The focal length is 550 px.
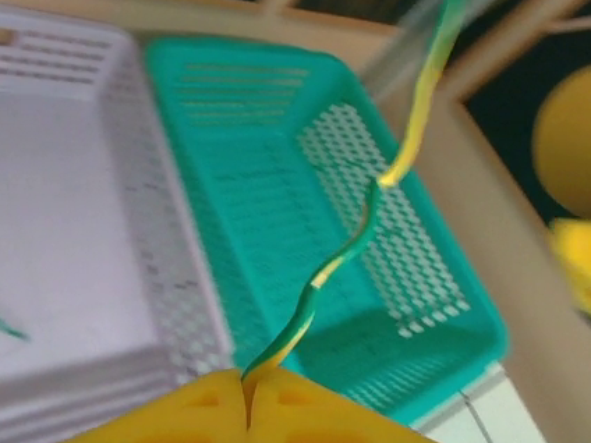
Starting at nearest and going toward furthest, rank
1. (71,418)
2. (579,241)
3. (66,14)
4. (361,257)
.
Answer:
(579,241) → (71,418) → (66,14) → (361,257)

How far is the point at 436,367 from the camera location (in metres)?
0.485

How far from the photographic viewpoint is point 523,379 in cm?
70.9

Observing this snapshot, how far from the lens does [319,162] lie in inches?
25.05

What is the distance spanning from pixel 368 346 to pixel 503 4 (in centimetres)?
44.1

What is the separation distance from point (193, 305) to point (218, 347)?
38 millimetres

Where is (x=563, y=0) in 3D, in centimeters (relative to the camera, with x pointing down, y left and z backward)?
(-24.8, -29.9, -63.5)

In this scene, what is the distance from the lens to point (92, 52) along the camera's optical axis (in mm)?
459

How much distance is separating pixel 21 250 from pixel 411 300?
37.4 centimetres

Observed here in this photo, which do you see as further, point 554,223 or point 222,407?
point 554,223

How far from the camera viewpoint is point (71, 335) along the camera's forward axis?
389mm

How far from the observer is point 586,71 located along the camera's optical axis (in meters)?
0.632

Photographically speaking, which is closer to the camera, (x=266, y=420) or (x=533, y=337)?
(x=266, y=420)

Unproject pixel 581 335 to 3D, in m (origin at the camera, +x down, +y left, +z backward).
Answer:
(0.130, -0.328, -0.673)

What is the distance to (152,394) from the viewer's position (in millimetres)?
405

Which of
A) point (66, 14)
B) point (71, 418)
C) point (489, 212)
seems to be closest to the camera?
point (71, 418)

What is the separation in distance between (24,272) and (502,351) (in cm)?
40.8

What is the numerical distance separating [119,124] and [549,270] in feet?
1.718

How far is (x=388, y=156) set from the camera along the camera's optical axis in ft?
1.907

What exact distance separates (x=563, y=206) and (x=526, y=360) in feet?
0.643

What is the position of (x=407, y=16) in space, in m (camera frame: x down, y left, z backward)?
(-0.266, -0.144, -0.718)

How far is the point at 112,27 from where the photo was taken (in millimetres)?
453

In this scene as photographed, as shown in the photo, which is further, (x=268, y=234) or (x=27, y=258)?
(x=268, y=234)
